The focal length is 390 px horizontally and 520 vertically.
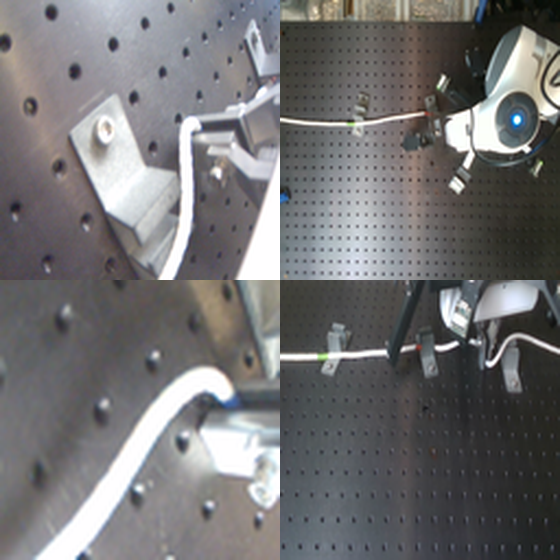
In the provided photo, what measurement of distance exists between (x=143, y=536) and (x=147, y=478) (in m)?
0.01

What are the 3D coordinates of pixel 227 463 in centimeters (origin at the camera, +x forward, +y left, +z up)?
(14.3, -3.3, -1.2)

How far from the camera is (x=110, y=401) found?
121mm

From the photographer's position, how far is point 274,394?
128mm

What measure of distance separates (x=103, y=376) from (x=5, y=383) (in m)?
0.03

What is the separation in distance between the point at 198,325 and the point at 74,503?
0.231ft

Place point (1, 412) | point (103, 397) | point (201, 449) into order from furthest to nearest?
point (201, 449) > point (103, 397) > point (1, 412)

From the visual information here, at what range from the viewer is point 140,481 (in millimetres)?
127

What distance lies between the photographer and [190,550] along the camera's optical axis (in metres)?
0.14

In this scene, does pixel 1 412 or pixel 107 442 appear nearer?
pixel 1 412

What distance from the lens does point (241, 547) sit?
159mm

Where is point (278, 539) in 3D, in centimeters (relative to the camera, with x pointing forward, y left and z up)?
(17.6, -6.7, -4.4)

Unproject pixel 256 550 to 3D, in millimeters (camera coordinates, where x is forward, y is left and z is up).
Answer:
(165, -52, -44)

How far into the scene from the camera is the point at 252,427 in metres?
0.12

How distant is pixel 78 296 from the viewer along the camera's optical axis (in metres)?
0.11

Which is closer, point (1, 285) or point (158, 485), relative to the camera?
point (1, 285)

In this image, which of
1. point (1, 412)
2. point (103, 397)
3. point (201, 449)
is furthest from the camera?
point (201, 449)

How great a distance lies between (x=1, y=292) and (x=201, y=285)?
3.14 inches

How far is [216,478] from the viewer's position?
149mm

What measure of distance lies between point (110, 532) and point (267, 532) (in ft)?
0.28

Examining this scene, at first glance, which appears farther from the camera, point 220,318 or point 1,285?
point 220,318

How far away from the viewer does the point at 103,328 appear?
12.0 cm

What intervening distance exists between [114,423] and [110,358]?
0.051 ft
